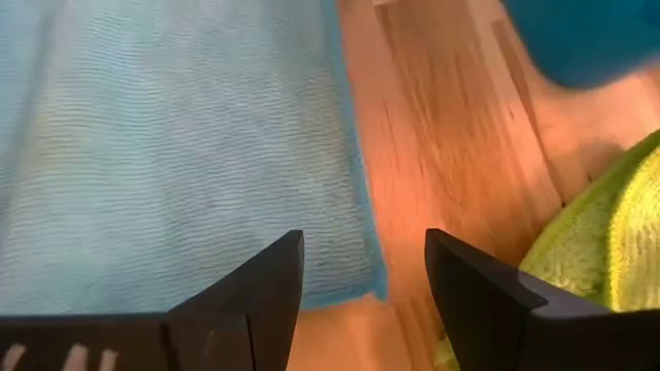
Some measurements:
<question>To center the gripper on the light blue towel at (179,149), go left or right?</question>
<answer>left</answer>
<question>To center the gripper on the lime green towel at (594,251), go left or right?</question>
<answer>right</answer>
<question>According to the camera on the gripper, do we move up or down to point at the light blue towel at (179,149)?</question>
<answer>up</answer>
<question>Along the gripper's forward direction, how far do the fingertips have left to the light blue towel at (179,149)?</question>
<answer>3.5 cm</answer>
